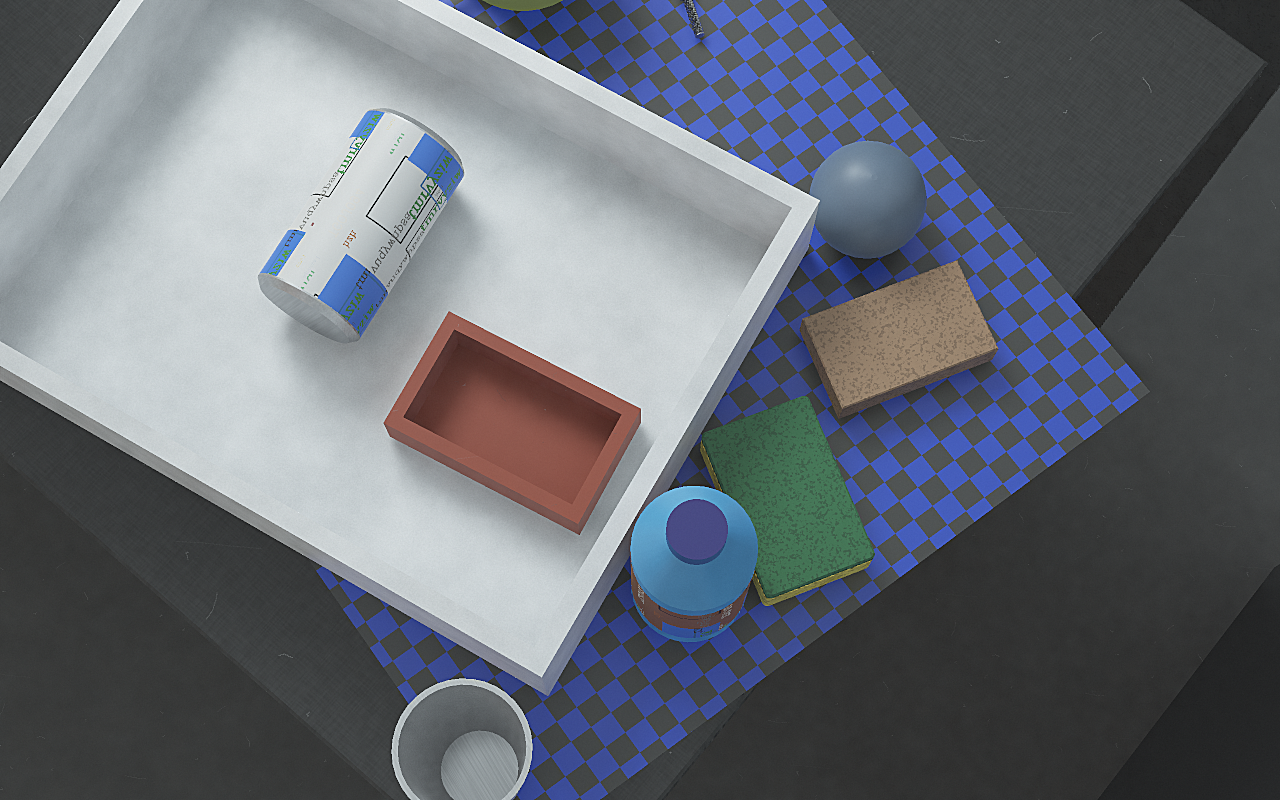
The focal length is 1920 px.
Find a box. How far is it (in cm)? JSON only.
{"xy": [898, 339], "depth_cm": 108.5}
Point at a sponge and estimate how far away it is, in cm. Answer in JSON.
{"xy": [789, 498], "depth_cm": 105.2}
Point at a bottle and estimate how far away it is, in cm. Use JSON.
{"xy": [692, 563], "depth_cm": 93.5}
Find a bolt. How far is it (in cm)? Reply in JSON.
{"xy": [693, 18], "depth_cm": 115.7}
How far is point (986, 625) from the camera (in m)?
1.783
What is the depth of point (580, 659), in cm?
105.7
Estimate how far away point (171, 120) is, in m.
1.142
